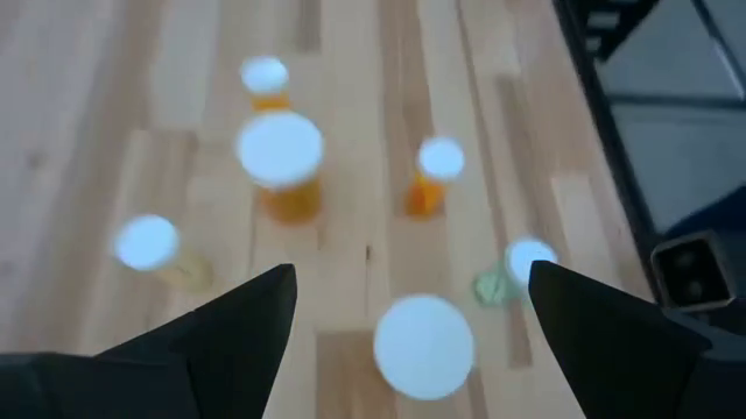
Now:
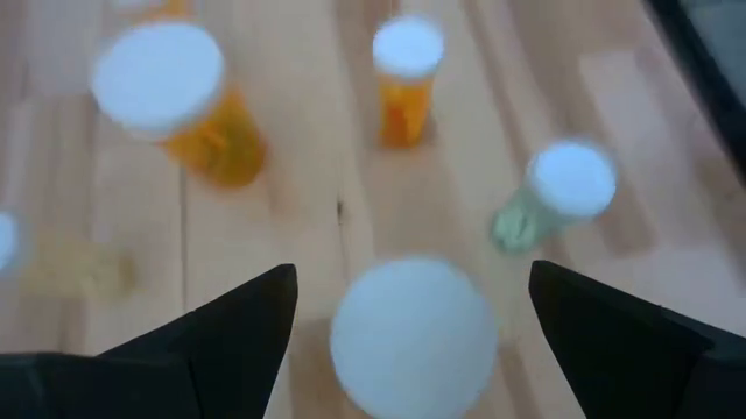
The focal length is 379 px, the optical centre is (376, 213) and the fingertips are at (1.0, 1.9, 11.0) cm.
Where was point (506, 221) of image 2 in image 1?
[485, 283]
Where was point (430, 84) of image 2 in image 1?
[449, 186]
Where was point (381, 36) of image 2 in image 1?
[426, 150]
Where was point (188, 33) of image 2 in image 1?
[300, 124]
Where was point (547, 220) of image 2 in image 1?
[512, 289]
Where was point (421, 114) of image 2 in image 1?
[437, 199]
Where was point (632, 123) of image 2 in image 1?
[581, 230]
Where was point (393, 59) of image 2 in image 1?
[429, 167]
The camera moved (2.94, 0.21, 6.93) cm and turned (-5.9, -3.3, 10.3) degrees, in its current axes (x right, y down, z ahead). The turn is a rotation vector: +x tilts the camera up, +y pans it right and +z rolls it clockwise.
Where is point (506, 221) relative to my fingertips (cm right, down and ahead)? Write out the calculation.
In image 1: (485, 283)
Lens distortion: small
With the camera's turn undone = (485, 283) rotated by (5.9, 3.3, -10.3) degrees = (515, 222)
Parallax in x = 515 - 506 = 9 px, too small to triangulate
Depth ~ 17.0 cm
Right of the camera = (x - centre x) * depth / focal length = (506 - 376) * 17.0 / 379 = 5.8 cm
Down from the camera = (y - centre y) * depth / focal length = (221 - 213) * 17.0 / 379 = 0.4 cm
Offset = (right, down, depth) - fingertips = (5.8, 0.4, 17.0) - (1.0, 1.9, 11.0) = (4.8, -1.5, 6.0) cm
Between the fingers? no
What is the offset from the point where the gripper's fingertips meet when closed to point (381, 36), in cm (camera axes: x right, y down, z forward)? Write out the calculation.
In image 1: (426, 150)
Lens distortion: small
With the camera's turn undone = (426, 150) rotated by (5.9, 3.3, -10.3) degrees = (434, 98)
Parallax in y = 98 - 36 = 62 px
Pixels from centre = 98 - 213 = -115 px
Depth = (focal length * move down - pixels from centre * move ahead) / parallax = (379 * 0.21 - (-115) * 6.93) / 62 = (79.59 - (-796.95)) / 62 = 876.54 / 62 = 14.1 cm
Right of the camera = (x - centre x) * depth / focal length = (381 - 376) * 14.1 / 379 = 0.2 cm
Down from the camera = (y - centre y) * depth / focal length = (36 - 213) * 14.1 / 379 = -6.6 cm
Offset = (right, down, depth) - fingertips = (0.2, -6.6, 14.1) - (1.0, 1.9, 11.0) = (-0.8, -8.5, 3.1) cm
Between the fingers? no
